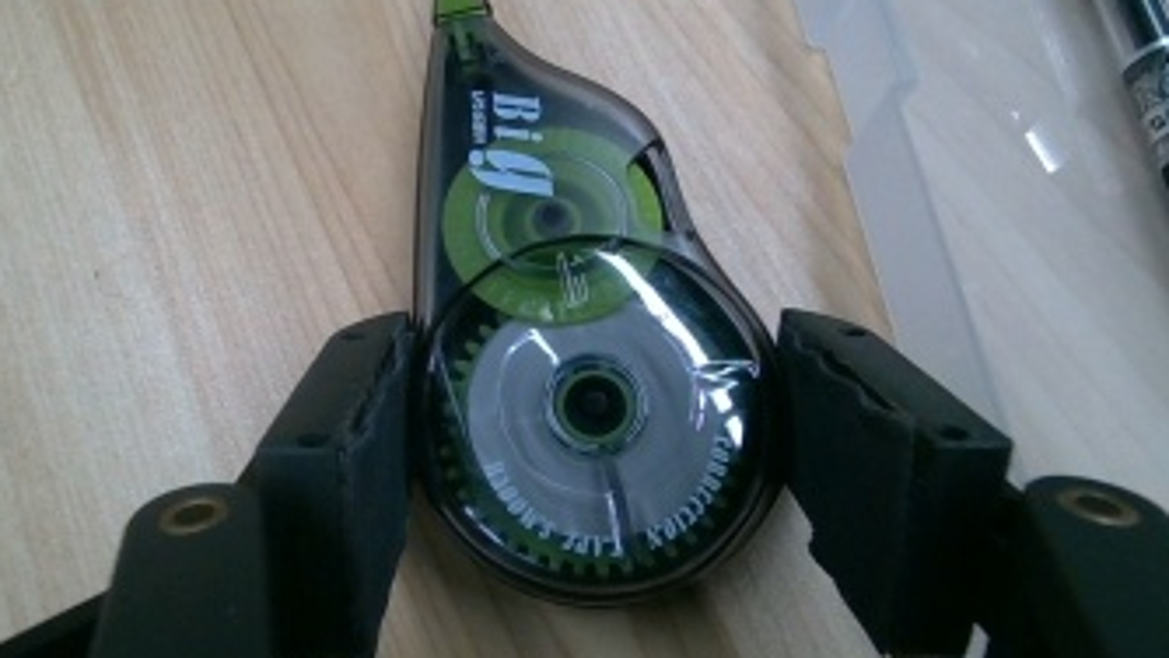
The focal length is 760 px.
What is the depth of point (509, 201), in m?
0.093
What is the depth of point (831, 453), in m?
0.079
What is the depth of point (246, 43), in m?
0.130
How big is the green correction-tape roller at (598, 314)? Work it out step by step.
Real size ≈ 6.4 cm
Endpoints: (594, 85), (605, 603)
Size in pixels = √((605 − 594)² + (603 − 85)²) = 518 px
